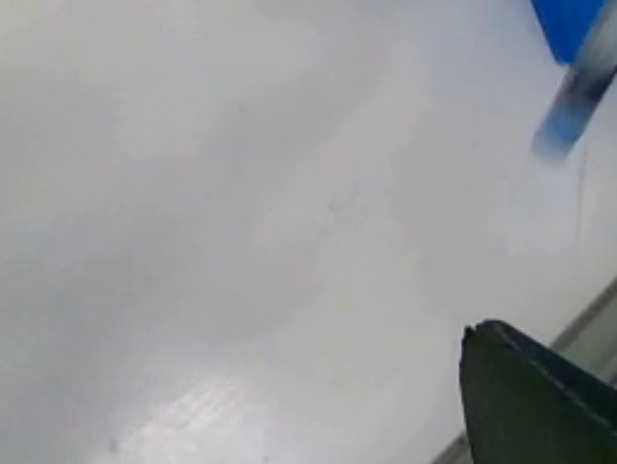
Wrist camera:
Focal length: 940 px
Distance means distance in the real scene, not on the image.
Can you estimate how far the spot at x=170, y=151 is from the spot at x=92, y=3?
6.7 cm.
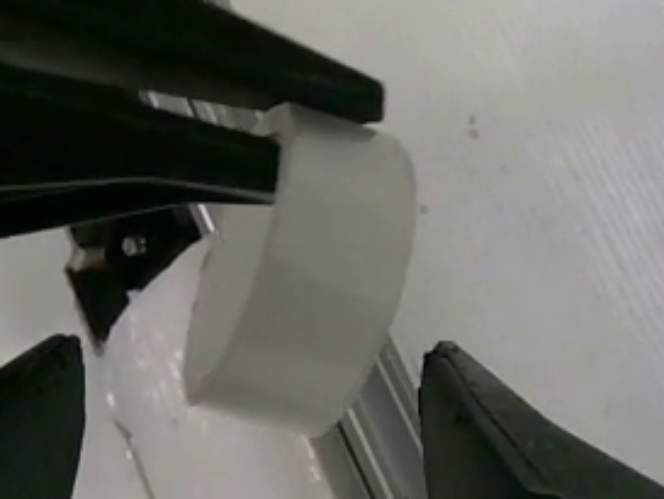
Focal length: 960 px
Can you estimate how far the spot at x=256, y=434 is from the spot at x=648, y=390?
20.3 cm.
